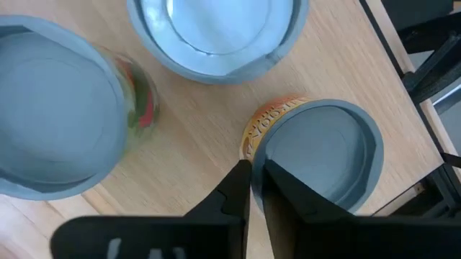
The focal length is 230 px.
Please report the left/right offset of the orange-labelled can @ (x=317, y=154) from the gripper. Right 1.3in
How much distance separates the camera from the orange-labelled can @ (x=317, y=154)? Approx. 4.7in
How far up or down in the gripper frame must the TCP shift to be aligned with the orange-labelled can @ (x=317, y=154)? Up 0.1in
